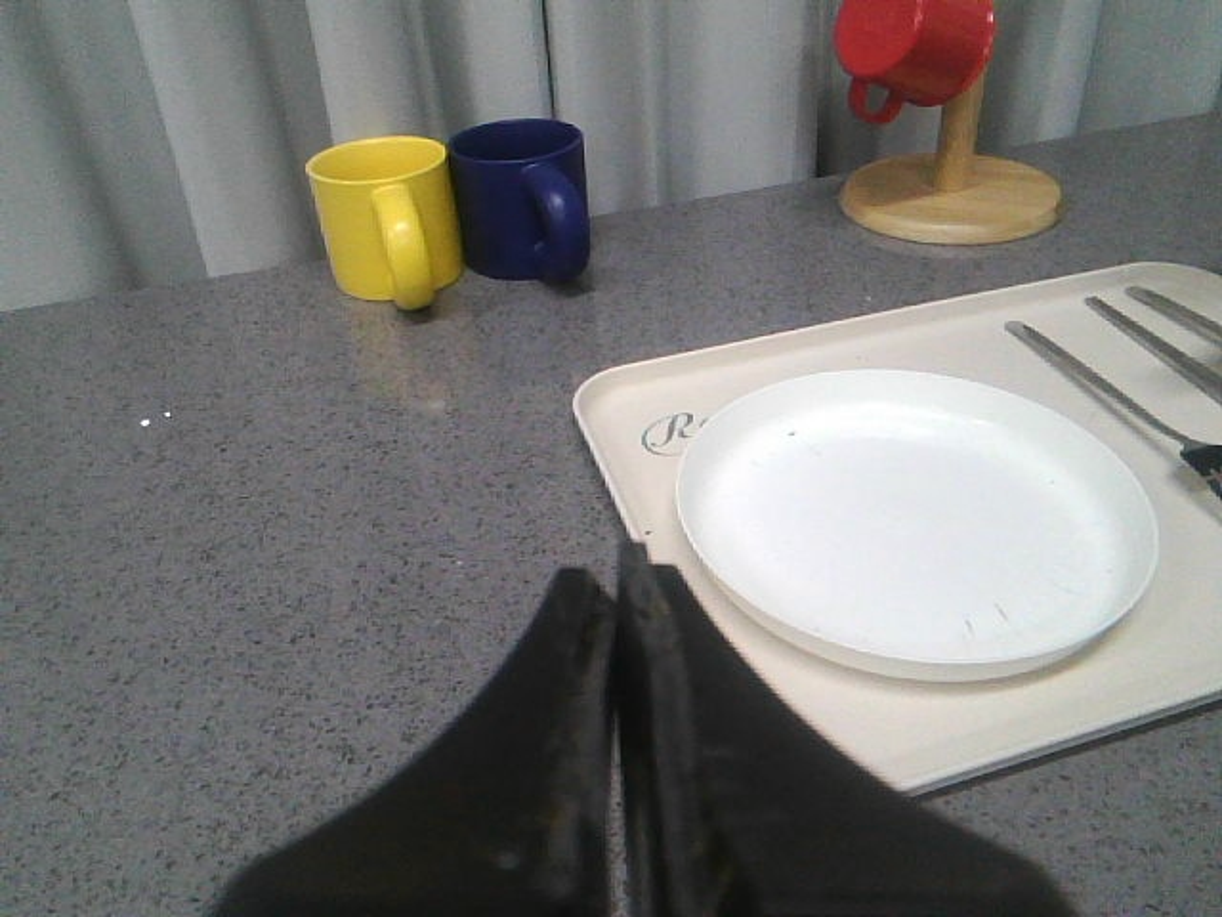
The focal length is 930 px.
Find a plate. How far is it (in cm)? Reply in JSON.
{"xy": [927, 526], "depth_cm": 39.2}
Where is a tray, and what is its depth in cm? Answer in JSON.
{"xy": [923, 734], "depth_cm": 31.1}
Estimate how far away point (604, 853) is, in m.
0.08
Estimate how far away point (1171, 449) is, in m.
0.42
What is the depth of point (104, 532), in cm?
42.7
